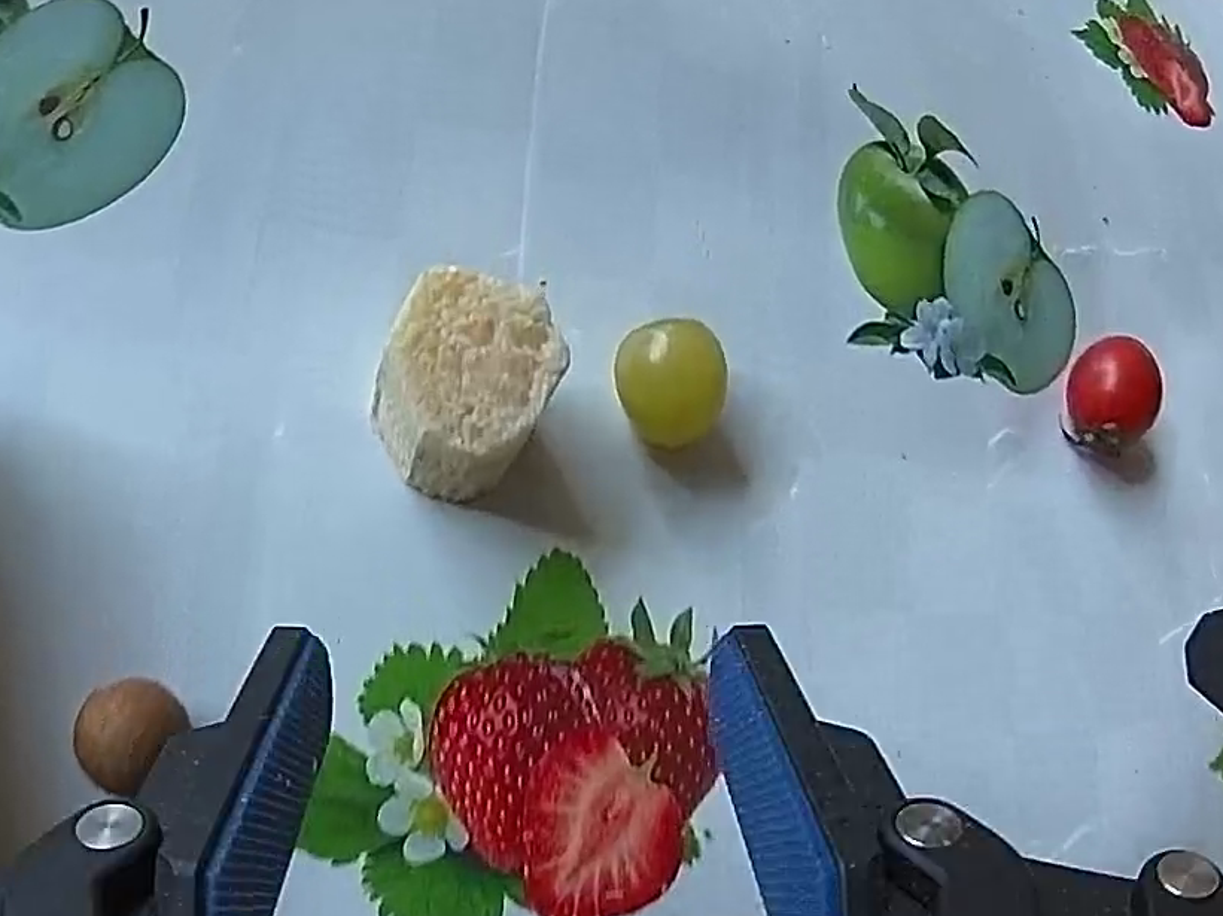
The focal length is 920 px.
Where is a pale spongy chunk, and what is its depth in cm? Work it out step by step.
Position in the image: (468, 402)
Opposite edges: (386, 343), (539, 419)
Span in the image = √((539 − 386)² + (419 − 343)²) = 171 px
Real span ≈ 3.0 cm
Distance from the camera = focal length × real span ÷ span in the image = 920 × 3.0 ÷ 171 = 16.1 cm
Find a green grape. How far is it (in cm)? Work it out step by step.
Position in the image: (672, 380)
Opposite edges: (653, 321), (694, 445)
Span in the image = √((694 − 653)² + (445 − 321)²) = 131 px
Real span ≈ 2.7 cm
Distance from the camera = focal length × real span ÷ span in the image = 920 × 2.7 ÷ 131 = 19.0 cm
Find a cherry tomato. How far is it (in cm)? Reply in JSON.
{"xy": [1112, 387], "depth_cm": 21.2}
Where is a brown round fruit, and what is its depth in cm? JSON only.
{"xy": [128, 732], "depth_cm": 13.2}
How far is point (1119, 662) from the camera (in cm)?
20.2
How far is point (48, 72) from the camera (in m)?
0.183
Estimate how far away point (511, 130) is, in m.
0.206
